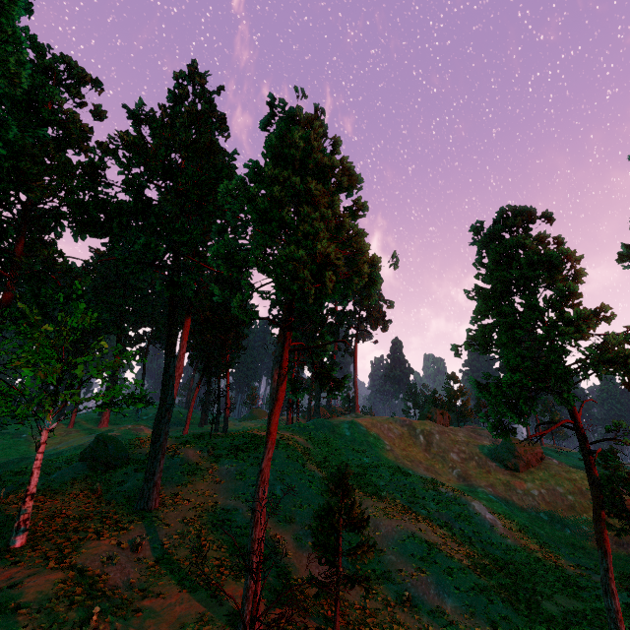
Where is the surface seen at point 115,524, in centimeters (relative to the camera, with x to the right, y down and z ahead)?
(-1053, 1105, 1664)

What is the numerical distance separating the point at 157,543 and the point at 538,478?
4050 centimetres

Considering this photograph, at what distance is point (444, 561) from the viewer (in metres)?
20.9

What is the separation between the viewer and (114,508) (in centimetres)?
1855

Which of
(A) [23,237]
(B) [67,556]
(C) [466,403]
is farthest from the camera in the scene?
(C) [466,403]

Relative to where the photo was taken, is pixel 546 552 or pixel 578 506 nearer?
pixel 546 552

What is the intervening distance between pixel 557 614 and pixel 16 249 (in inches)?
1724

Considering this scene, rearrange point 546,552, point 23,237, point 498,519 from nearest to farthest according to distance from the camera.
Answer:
point 23,237, point 546,552, point 498,519

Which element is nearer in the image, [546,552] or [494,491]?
[546,552]

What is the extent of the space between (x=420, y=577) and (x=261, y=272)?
67.8 feet

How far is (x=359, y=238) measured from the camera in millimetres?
14000

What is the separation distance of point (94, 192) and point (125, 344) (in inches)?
2046

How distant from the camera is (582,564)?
25578 millimetres

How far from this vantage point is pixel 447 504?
28.7 meters

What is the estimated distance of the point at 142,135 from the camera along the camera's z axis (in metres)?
20.2

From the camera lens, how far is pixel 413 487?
101ft

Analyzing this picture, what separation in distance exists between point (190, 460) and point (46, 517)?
8.79 m

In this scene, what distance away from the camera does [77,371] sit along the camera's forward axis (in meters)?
15.6

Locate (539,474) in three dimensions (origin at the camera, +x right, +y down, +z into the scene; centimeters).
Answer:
(2669, 1898, 3738)

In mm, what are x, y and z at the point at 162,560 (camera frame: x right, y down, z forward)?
(-7246, 11701, 15008)

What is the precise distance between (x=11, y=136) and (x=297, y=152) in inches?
501

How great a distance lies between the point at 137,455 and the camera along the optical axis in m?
27.2

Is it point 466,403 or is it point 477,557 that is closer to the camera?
point 477,557
